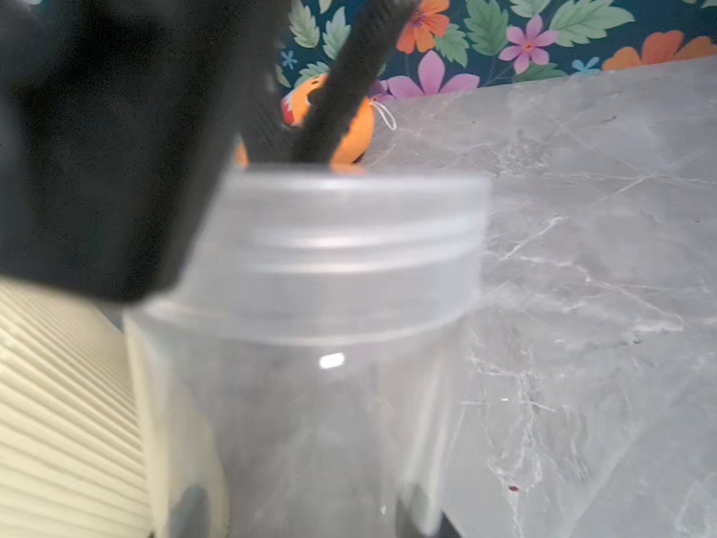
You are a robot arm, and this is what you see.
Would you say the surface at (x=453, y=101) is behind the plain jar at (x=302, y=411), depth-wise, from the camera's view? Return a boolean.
true
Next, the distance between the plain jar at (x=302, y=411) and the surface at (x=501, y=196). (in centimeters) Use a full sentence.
A straight line from the plain jar at (x=302, y=411) to the surface at (x=501, y=196) would be 37.9cm long.
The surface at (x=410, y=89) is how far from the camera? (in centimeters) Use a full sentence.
The z-distance from the camera to the surface at (x=410, y=89) is 59.4cm.
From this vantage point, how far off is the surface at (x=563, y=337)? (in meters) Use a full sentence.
Seen from the camera, the surface at (x=563, y=337) lies at a depth of 0.293m.
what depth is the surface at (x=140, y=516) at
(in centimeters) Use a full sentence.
Looking through the camera, the surface at (x=140, y=516) is about 21.4cm away.
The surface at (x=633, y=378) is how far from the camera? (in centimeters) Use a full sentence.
The depth of the surface at (x=633, y=378) is 26.6cm.
